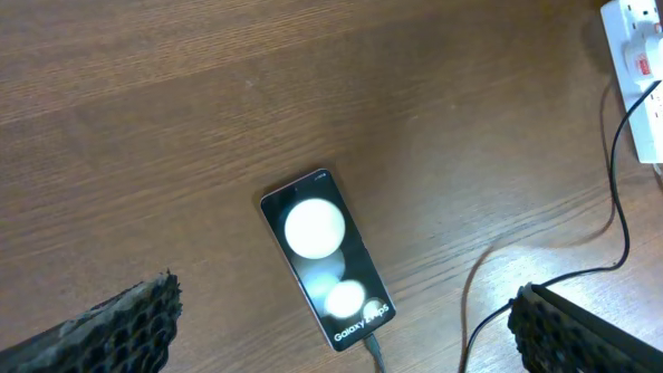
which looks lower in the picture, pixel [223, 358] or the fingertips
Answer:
pixel [223, 358]
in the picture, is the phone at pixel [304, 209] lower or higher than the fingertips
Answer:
higher
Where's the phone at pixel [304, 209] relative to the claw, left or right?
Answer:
left
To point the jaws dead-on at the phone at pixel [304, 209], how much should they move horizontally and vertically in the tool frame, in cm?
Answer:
left 4.5, down 10.4
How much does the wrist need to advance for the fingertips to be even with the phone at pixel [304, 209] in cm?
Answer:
21.3
